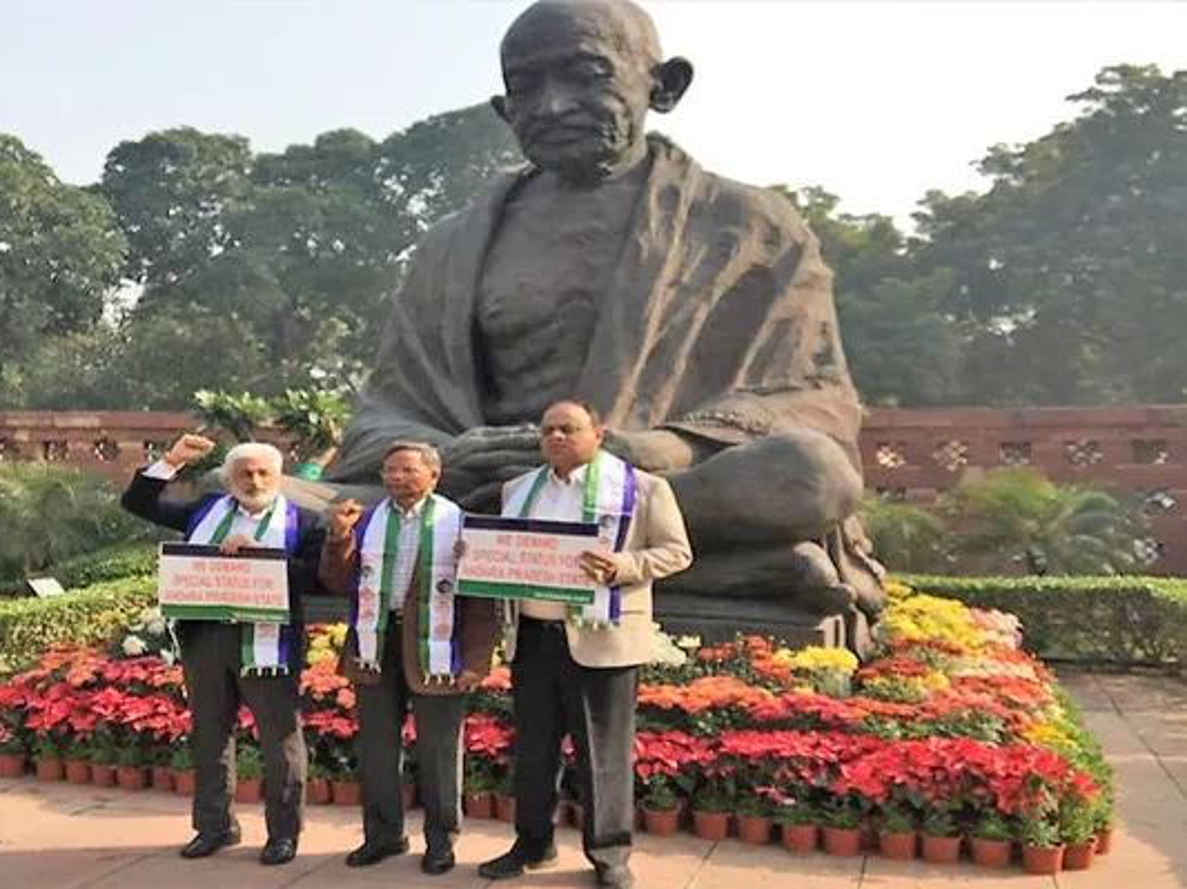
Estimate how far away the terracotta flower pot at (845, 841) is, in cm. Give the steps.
Opposite edges: (821, 840), (864, 840)
Physical size ≈ 13.2 cm
Size in pixels = 864 - 821 = 43 px
Focal length ≈ 1360 px
Distance from the camera = focal length × physical size / size in pixels = 1360 × 13.2 / 43 = 417.5 cm
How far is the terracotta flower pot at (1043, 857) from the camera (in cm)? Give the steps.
Opposite edges: (1021, 859), (1064, 859)
Physical size ≈ 12.7 cm
Size in pixels = 1064 - 1021 = 43 px
Distance from the camera = focal length × physical size / size in pixels = 1360 × 12.7 / 43 = 401.7 cm
